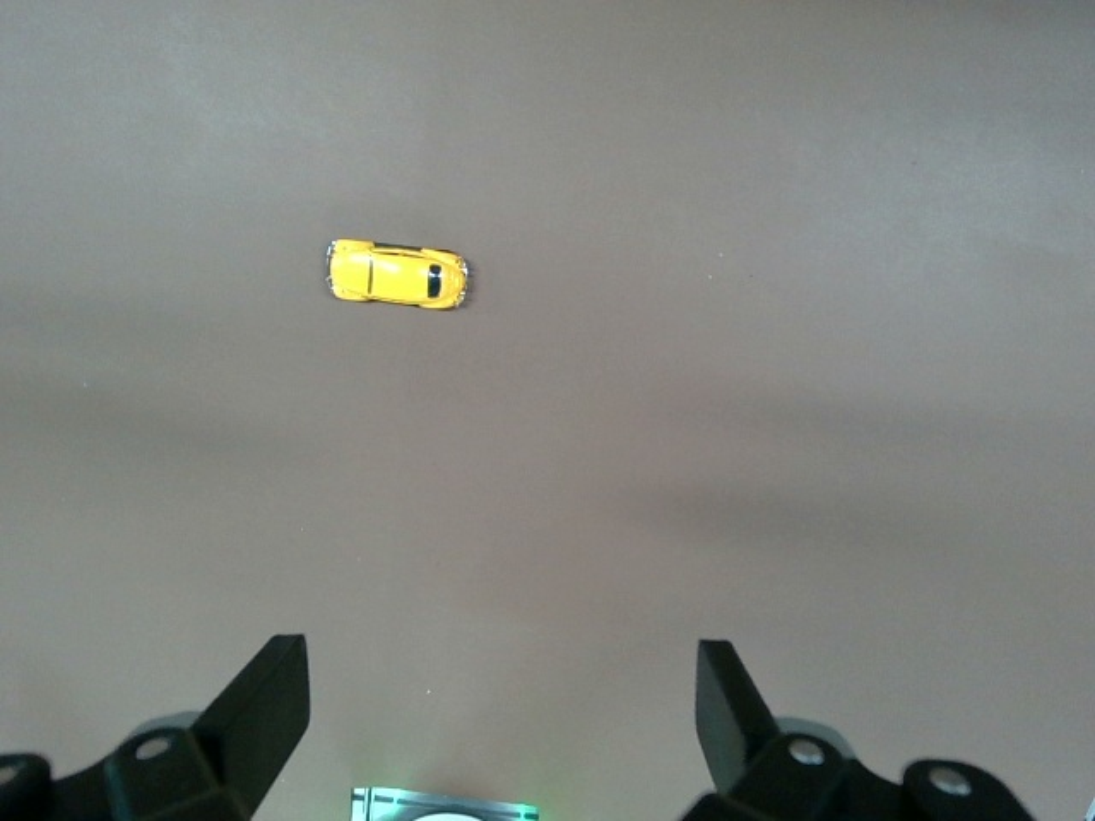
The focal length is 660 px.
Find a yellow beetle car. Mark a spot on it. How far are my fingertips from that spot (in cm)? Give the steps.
Where the fingertips would meet: pixel (508, 654), depth ~ 16.4 cm
Yellow beetle car: pixel (366, 272), depth ~ 51.1 cm
Forward = object depth - fingertip depth = 51.1 - 16.4 = 34.7 cm
Right of the fingertips ~ -13.2 cm
Down from the fingertips ~ -16.8 cm
Distance = sqrt(forward**2 + right**2 + down**2) = sqrt(34.7**2 + (-13.2)**2 + (-16.8)**2) = 40.8 cm
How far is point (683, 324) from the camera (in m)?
0.55
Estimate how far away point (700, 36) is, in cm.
49.2
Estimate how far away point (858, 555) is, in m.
0.60
